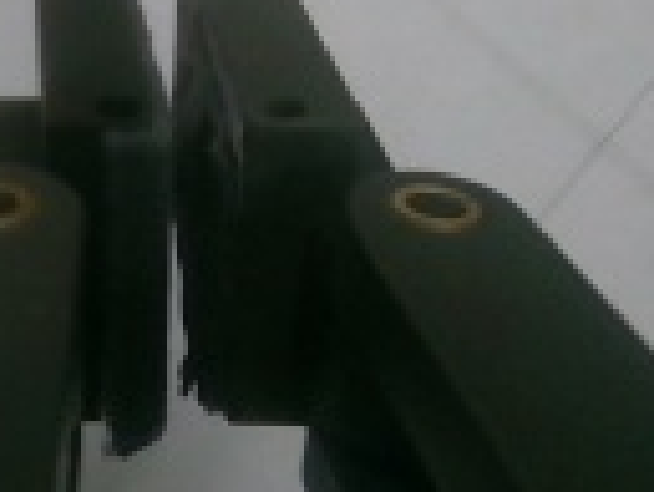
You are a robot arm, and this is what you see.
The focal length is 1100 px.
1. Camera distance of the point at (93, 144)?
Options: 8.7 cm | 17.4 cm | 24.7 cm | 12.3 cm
8.7 cm
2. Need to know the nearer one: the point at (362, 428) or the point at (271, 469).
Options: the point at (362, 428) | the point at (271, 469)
the point at (362, 428)
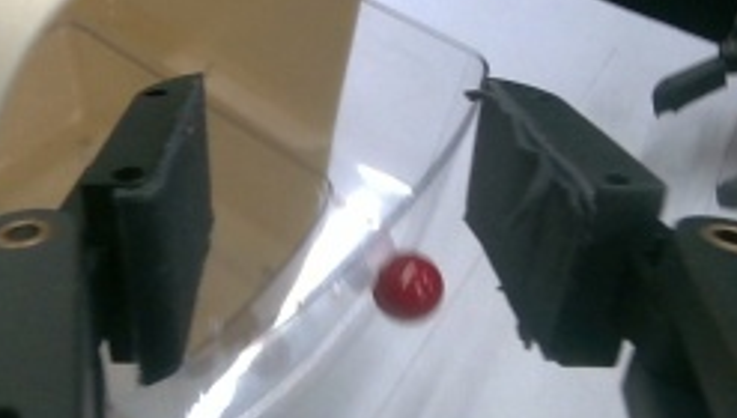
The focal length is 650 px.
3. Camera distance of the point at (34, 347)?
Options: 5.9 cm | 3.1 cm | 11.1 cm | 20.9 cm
5.9 cm
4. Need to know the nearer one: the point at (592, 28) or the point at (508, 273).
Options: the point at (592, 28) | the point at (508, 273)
the point at (508, 273)
